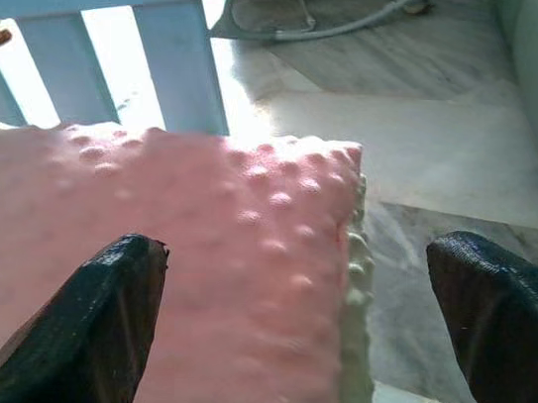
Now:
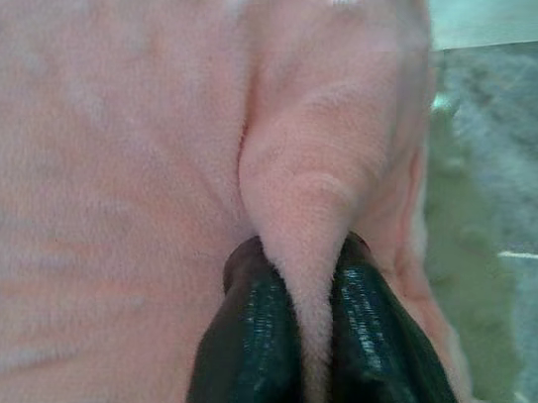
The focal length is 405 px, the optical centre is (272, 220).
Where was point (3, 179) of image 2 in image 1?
hidden
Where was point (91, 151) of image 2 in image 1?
hidden
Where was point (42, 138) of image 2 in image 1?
hidden
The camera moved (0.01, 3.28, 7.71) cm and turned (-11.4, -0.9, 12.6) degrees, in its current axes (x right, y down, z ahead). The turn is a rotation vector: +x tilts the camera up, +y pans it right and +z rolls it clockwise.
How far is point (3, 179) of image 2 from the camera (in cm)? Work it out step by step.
Same point in image 1: hidden, so can't triangulate
Depth by eye ≈ 11.2 cm
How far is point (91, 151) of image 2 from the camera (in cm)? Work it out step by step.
Same point in image 1: hidden, so can't triangulate
Depth by eye ≈ 10.7 cm
